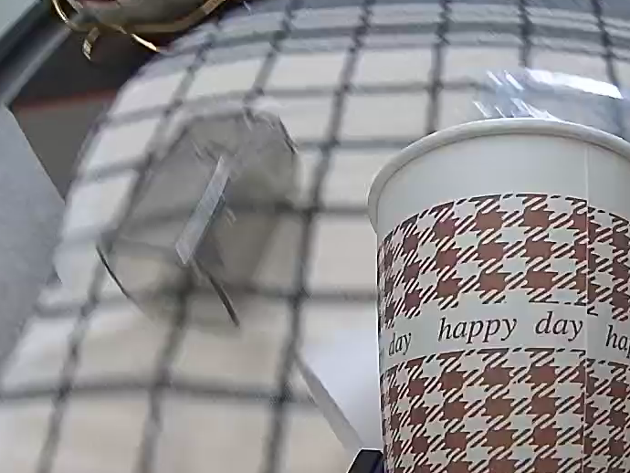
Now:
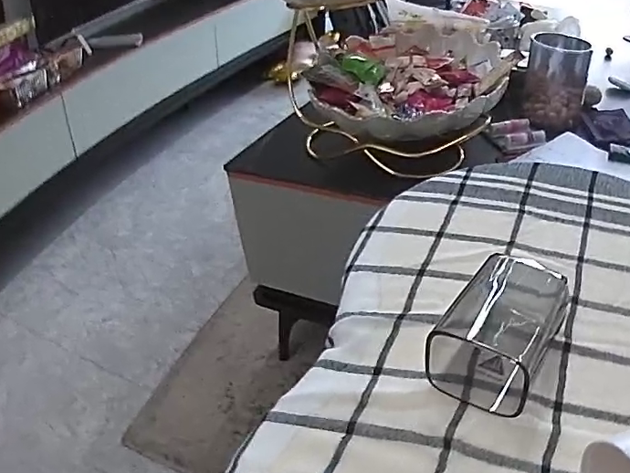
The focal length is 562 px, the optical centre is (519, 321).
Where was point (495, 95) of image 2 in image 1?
out of view
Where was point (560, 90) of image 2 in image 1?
out of view
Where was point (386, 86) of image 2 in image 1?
out of view
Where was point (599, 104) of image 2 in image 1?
out of view
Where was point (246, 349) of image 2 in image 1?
hidden
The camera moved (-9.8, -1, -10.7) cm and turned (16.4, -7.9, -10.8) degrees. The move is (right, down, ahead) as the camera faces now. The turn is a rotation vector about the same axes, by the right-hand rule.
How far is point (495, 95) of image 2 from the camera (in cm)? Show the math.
In image 1: out of view, so can't triangulate
Depth ≈ 68.8 cm
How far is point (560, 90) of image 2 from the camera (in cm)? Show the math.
In image 1: out of view, so can't triangulate
Depth ≈ 81.1 cm
